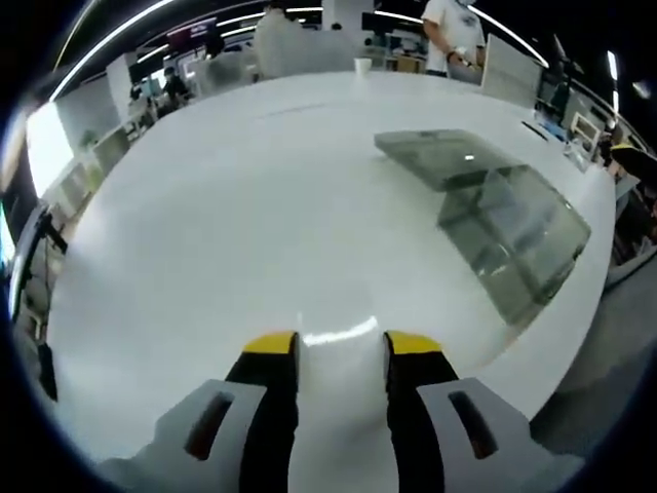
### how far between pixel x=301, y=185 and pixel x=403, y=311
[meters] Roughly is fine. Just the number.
0.16

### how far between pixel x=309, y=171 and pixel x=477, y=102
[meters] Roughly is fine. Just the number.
0.80

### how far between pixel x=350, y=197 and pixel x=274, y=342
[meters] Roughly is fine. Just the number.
0.15

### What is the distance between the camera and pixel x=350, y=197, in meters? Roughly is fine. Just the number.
0.21

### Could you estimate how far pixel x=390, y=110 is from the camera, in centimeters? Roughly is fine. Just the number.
38

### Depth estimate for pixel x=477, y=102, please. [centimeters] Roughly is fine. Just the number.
58

